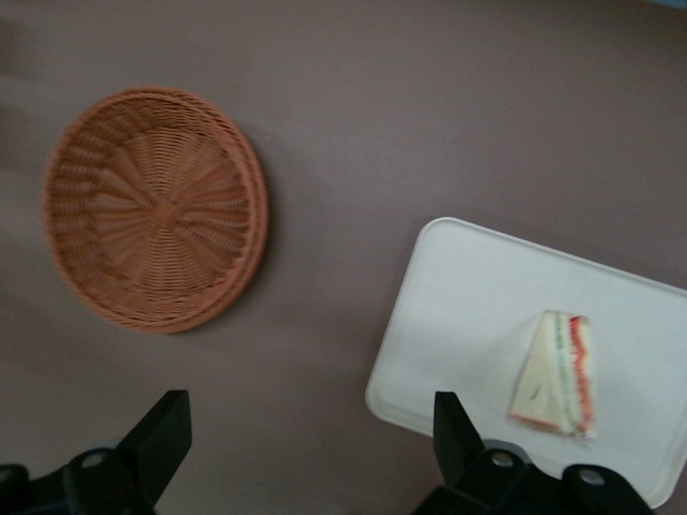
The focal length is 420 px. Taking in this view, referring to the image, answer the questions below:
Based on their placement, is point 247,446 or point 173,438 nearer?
point 173,438

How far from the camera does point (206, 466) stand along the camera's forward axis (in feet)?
1.866

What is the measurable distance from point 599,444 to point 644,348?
12.9 cm

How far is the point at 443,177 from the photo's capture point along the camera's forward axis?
0.505 metres

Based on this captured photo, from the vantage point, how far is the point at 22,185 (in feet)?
1.878

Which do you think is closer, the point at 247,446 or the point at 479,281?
the point at 479,281

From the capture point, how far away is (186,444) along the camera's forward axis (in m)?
0.146

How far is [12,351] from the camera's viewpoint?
1.943ft

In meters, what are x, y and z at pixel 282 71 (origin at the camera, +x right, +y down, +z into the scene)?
(-0.080, -0.240, 0.519)

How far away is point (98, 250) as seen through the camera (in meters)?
0.548

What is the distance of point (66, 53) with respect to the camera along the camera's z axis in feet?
1.810

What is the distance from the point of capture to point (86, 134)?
20.06 inches

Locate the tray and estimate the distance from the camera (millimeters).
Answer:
(462, 311), 512 millimeters

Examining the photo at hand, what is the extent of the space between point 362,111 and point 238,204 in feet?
0.628

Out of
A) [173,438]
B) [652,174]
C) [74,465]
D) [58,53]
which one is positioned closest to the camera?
[74,465]

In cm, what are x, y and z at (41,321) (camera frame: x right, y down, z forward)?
(-43.1, 8.2, 58.4)

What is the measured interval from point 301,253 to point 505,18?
370 mm

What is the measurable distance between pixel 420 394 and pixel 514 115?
359 mm
